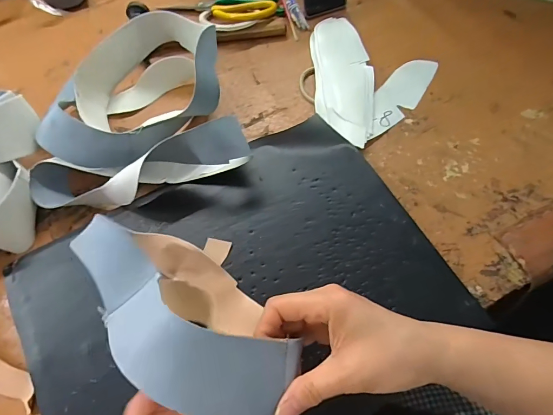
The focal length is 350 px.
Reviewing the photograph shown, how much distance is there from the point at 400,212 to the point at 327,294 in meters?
0.190

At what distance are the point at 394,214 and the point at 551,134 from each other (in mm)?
252

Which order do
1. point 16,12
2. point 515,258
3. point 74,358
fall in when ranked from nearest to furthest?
point 74,358, point 515,258, point 16,12

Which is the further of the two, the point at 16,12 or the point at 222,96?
the point at 16,12

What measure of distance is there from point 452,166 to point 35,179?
0.502m

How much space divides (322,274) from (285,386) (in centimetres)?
14.7

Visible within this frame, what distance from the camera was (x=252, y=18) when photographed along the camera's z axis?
0.533 m

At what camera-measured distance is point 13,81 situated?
52.1 cm

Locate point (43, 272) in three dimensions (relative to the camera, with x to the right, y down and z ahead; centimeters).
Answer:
(-25.2, 7.0, 37.9)

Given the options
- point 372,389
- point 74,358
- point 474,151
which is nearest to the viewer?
point 372,389

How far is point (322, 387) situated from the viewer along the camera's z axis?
0.776ft

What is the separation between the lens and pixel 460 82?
49.5 cm

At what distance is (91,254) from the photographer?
0.300 m

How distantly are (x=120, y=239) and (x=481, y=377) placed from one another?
0.973ft

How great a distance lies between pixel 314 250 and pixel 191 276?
0.438 ft

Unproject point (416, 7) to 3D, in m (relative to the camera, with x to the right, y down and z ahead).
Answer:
(0.217, -0.309, 0.543)

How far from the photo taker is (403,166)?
0.447 m

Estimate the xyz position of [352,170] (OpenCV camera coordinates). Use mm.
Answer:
(91, -45, 423)

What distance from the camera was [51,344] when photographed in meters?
0.347

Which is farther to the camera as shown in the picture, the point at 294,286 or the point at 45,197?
the point at 45,197

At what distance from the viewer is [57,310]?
0.360 meters

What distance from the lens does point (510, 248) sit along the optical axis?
393mm

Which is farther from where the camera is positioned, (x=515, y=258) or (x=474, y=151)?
(x=474, y=151)
